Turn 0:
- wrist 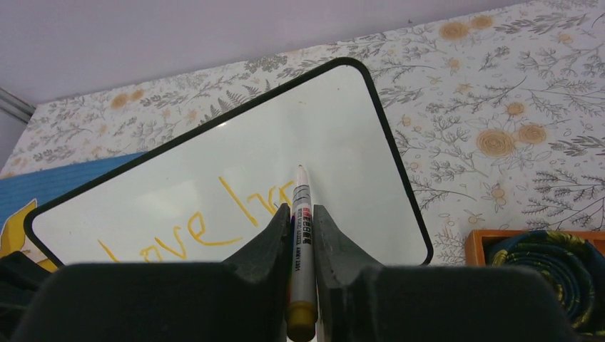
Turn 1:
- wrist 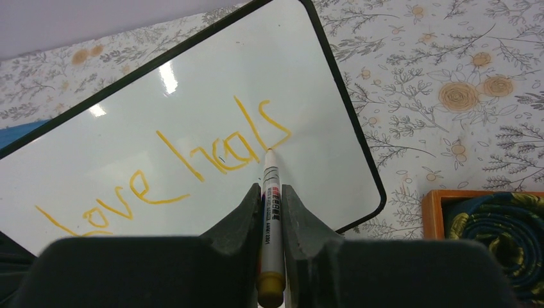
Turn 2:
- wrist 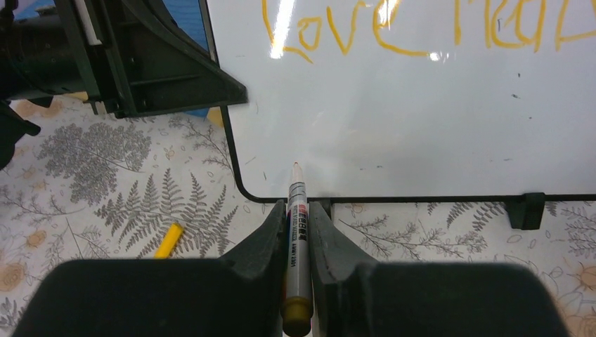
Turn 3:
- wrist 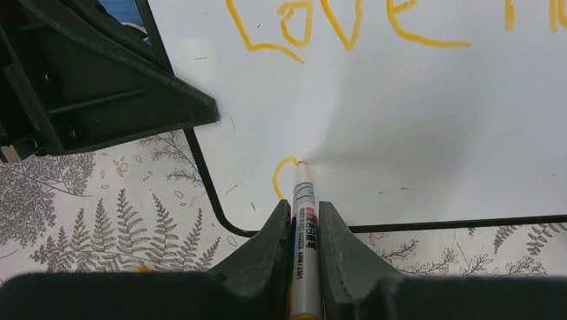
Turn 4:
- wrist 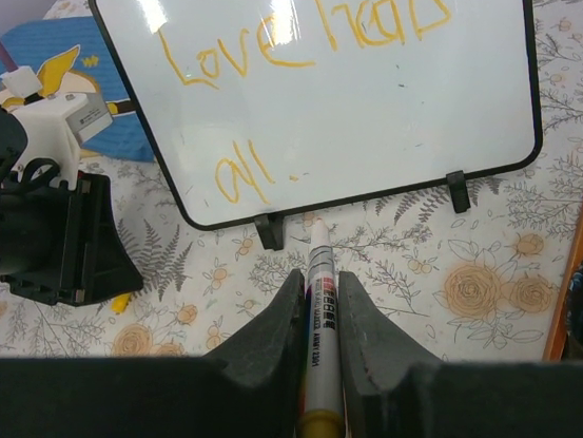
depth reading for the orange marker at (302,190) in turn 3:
157 mm
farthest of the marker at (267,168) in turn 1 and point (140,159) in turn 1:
Point (140,159) in turn 1
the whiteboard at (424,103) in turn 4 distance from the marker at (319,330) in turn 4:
258 mm
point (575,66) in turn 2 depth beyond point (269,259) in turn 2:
107 mm
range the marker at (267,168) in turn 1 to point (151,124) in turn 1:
90 mm
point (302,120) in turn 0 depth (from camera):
231 mm
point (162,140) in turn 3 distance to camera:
323 mm
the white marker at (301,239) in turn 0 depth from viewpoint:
116 mm
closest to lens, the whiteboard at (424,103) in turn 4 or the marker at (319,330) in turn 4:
The marker
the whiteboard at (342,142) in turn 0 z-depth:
241 mm
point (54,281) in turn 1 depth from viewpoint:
31 mm
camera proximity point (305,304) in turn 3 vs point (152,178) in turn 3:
Point (305,304) in turn 3
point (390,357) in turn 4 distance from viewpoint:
79 mm
